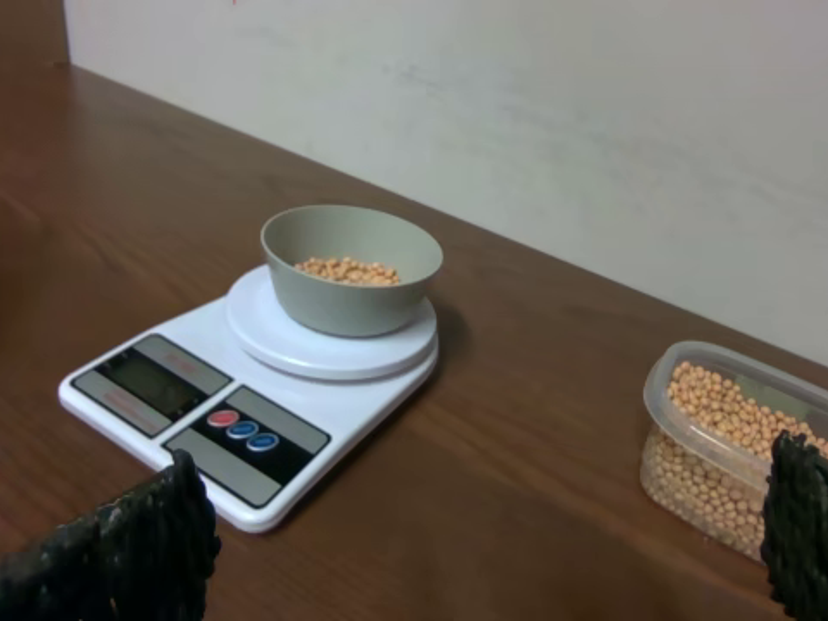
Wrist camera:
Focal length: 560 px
Input: From this vantage point, how far off is the scale seen at (x=233, y=387), in cm?
Output: approx. 32.7 centimeters
Input: How far in front of the tool tip does the bowl seen at (x=345, y=309) sit along the approach axis, ignoring sideways offset, in cm?
Output: approx. 23.6 centimeters
Input: How far left or right of the fingertips is the scale seen at (x=233, y=387), in cm?
Output: left 14.3 centimeters
